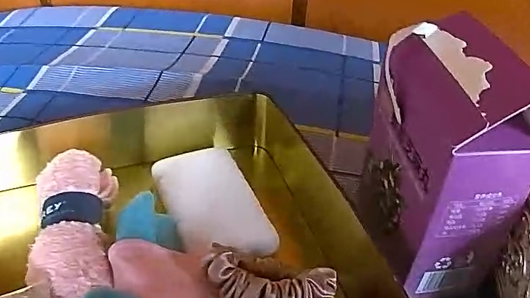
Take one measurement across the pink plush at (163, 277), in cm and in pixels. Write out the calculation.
True size: about 5.2 cm
Endpoints: (111, 265), (212, 290)
Size in the image = sqrt((212 - 111)^2 + (290 - 265)^2) = 104 px
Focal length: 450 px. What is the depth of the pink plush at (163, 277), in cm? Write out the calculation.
Depth = focal length * true size / size in the image = 450 * 5.2 / 104 = 22.5 cm
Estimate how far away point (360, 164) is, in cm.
33.1
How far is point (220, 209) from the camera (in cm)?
27.9
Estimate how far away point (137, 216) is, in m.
0.247
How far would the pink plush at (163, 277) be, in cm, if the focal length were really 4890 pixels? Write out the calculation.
Depth = focal length * true size / size in the image = 4890 * 5.2 / 104 = 244.5 cm
